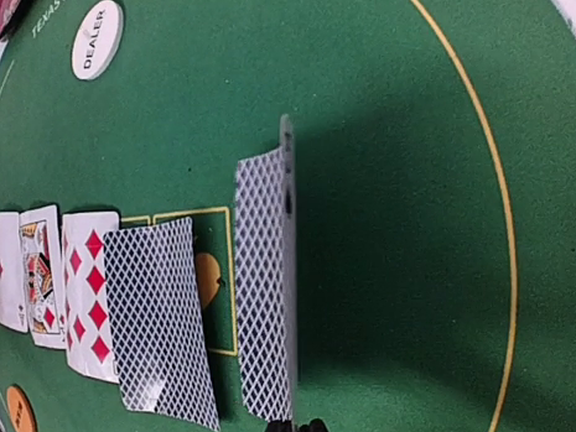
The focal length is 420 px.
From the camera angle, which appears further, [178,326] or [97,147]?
[97,147]

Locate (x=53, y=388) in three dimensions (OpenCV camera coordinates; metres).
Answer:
(-0.153, 0.112, 0.231)

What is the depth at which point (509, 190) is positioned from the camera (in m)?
0.10

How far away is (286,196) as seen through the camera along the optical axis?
11.9cm

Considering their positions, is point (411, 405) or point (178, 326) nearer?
point (411, 405)

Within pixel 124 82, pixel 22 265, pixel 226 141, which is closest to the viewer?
pixel 226 141

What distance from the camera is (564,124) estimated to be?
0.10 meters

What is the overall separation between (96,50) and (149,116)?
0.07m

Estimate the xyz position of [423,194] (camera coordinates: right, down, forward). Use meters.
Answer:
(0.038, -0.006, 0.116)

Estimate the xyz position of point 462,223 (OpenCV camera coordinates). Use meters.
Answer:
(0.048, 0.002, 0.110)

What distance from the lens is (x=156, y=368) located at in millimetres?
163

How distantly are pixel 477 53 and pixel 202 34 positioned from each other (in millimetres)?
109

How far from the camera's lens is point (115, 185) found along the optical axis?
0.19 meters

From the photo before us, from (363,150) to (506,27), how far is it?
0.06m

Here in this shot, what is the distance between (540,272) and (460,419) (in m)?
0.05

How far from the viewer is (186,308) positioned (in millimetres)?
152

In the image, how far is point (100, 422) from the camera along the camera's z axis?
0.20 m

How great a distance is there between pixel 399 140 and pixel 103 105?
0.15 m

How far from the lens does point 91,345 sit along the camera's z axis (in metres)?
0.19

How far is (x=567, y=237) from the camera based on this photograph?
0.309 ft

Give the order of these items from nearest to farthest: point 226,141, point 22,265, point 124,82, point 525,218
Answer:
1. point 525,218
2. point 226,141
3. point 124,82
4. point 22,265

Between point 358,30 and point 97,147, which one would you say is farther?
point 97,147
